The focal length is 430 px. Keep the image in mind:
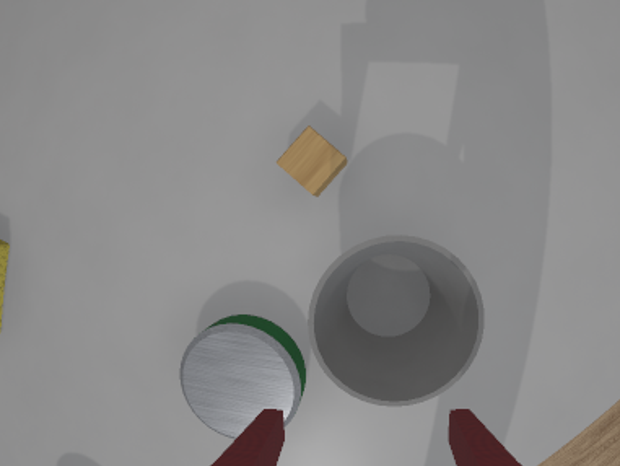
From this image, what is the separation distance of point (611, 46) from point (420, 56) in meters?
0.160

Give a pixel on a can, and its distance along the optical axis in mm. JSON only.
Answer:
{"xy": [241, 373], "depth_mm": 266}

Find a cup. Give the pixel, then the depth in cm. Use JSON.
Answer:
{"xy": [396, 320], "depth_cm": 28.3}

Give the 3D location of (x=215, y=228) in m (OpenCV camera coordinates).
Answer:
(-0.067, -0.003, 0.300)

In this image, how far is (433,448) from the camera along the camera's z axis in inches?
11.30

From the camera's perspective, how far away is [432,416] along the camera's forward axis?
0.286 metres

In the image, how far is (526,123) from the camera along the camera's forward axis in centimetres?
27.0

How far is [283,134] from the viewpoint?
291mm

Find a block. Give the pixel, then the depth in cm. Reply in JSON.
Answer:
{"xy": [313, 162], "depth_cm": 25.9}

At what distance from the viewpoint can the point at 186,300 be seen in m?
0.305

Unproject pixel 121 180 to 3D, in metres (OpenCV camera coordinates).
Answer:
(-0.146, -0.041, 0.309)

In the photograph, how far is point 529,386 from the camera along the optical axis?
0.276m

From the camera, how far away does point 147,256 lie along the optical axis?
1.010ft

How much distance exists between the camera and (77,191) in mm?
314
